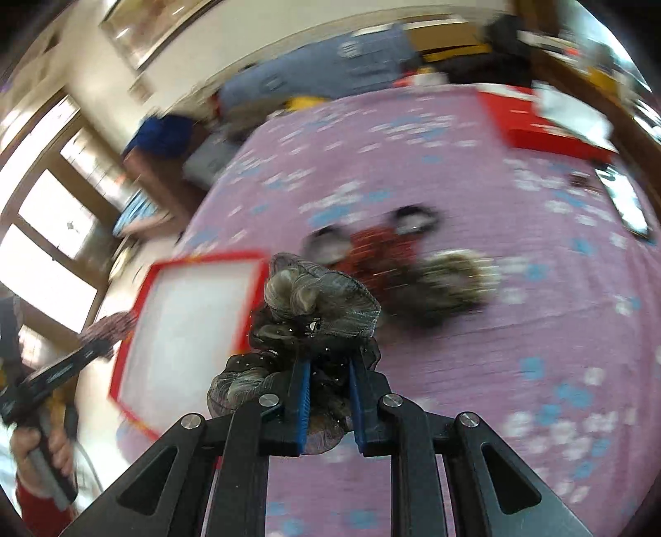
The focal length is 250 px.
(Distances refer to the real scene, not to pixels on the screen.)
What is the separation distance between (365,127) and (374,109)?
8.6 cm

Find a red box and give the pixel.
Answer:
(537,124)

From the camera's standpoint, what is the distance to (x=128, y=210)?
7.232ft

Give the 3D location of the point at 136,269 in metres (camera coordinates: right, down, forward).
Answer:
(-2.104, -0.172, 2.233)

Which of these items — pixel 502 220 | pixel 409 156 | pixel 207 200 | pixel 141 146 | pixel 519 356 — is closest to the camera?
pixel 519 356

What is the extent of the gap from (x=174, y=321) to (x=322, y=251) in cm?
24.2

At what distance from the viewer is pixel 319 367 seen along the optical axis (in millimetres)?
113

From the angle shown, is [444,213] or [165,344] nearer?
[444,213]

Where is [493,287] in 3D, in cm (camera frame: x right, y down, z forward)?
(16.1, 0.3, 20.7)

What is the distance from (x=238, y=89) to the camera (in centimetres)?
136.9

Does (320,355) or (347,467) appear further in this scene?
(347,467)

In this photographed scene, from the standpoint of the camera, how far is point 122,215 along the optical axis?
2300 millimetres

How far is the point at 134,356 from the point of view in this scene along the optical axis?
0.329 metres

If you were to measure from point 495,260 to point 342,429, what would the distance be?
220mm

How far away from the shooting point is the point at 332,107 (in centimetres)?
51.2

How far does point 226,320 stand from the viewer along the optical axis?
0.297m

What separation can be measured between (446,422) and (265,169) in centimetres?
51.2

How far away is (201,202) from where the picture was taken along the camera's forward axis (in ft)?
5.774
